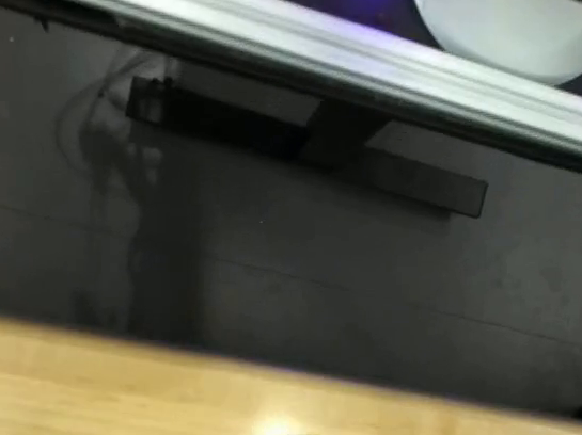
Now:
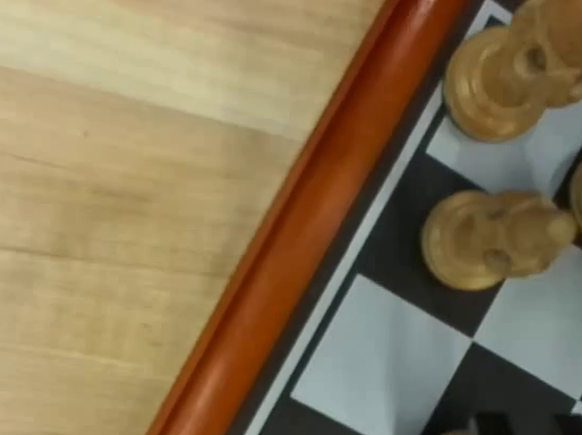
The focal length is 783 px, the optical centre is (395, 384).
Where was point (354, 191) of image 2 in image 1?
out of view
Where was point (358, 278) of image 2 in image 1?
out of view
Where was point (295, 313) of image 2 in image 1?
out of view
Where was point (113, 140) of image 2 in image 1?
out of view
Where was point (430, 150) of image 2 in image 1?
out of view
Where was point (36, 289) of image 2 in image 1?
out of view
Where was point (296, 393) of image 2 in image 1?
out of view
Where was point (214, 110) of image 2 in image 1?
out of view
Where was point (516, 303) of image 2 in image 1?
out of view
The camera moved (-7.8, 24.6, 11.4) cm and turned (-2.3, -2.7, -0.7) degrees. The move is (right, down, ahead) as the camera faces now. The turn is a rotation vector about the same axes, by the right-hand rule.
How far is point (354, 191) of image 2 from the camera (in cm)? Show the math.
Match in image 1: out of view, so can't triangulate
Depth by eye ≈ 22.2 cm
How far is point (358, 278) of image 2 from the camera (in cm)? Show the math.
Match in image 1: out of view, so can't triangulate
Depth by eye ≈ 22.4 cm
